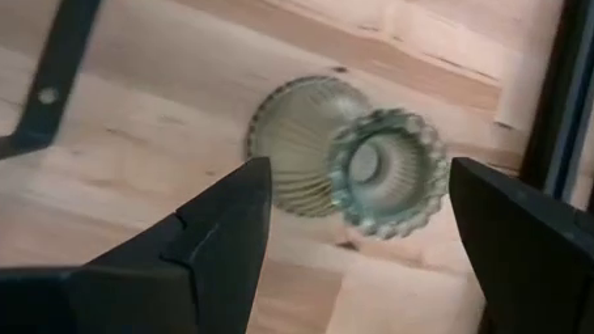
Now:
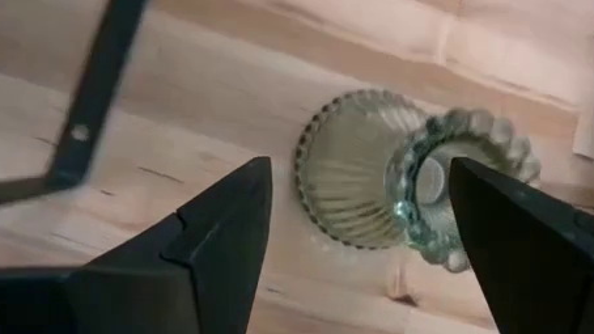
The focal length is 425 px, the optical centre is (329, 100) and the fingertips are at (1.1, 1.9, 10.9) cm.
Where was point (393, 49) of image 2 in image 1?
[344, 25]
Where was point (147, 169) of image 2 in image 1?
[115, 131]
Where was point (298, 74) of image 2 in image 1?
[257, 45]
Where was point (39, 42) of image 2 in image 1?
[3, 6]
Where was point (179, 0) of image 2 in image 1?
out of view
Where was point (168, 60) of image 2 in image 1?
[133, 29]
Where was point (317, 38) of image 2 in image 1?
[274, 13]
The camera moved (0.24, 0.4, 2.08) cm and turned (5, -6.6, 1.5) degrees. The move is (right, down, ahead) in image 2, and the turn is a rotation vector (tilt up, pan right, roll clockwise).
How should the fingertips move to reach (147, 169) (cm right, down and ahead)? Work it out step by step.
Match in image 1: (115, 131)
Lens distortion: small
With the camera's turn undone = (115, 131) rotated by (-5, 6.6, -1.5) degrees = (173, 171)
Shift in x = 173 - 147 = 26 px
Pixels from centre = 173 - 329 = -156 px
Depth = (focal length * move right - pixels from centre * move ahead) / shift = (425 * 0.24 - (-156) * 2.08) / 26 = (102 - (-324.48)) / 26 = 426.48 / 26 = 16.4 cm
Right of the camera = (x - centre x) * depth / focal length = (147 - 329) * 16.4 / 425 = -7.0 cm
Down from the camera = (y - centre y) * depth / focal length = (169 - 100) * 16.4 / 425 = 2.7 cm
From the fingertips = (right, down, depth) - fingertips = (-7.0, 2.7, 16.4) - (1.1, 1.9, 10.9) = (-8.1, 0.8, 5.5) cm
Would the fingertips close on that exact spot? no
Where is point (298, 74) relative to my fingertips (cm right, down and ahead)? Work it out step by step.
Match in image 1: (257, 45)
Lens distortion: small, but there's too little parallax to triangulate reliably
Depth ≈ 18.7 cm
Right of the camera = (x - centre x) * depth / focal length = (298 - 329) * 18.7 / 425 = -1.4 cm
Down from the camera = (y - centre y) * depth / focal length = (74 - 100) * 18.7 / 425 = -1.1 cm
From the fingertips = (right, down, depth) - fingertips = (-1.4, -1.1, 18.7) - (1.1, 1.9, 10.9) = (-2.5, -3.0, 7.8) cm
Would the fingertips close on that exact spot? no
